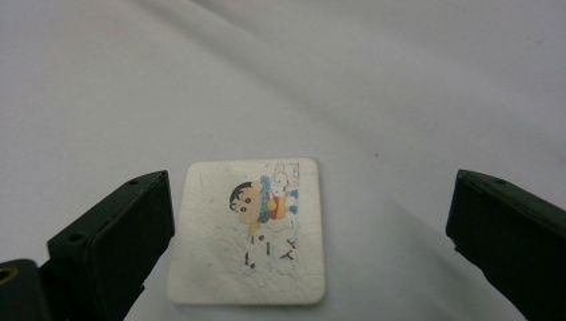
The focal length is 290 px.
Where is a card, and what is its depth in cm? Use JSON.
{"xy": [247, 232], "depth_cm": 11.4}
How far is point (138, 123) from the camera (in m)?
0.151
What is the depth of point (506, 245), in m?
0.069
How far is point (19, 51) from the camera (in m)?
0.187
